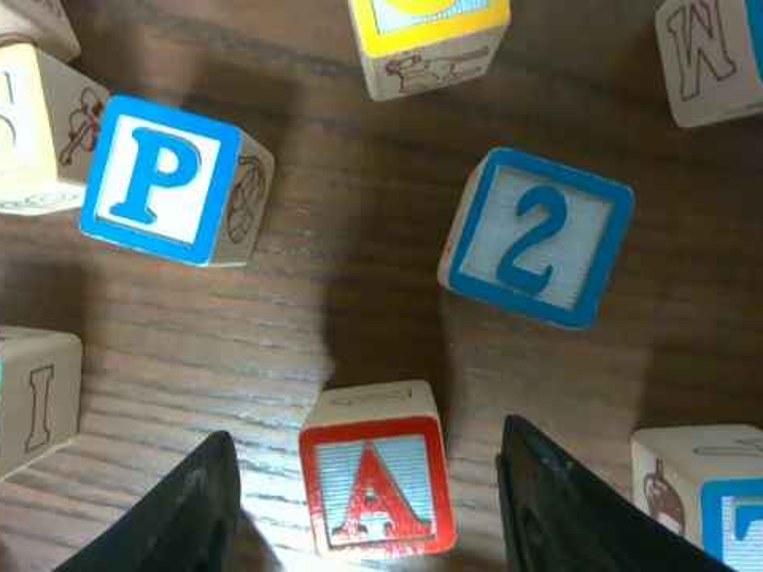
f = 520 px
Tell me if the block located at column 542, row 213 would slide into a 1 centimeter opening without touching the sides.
no

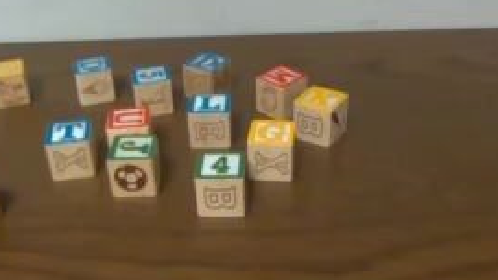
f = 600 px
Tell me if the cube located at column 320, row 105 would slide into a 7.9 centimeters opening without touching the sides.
yes

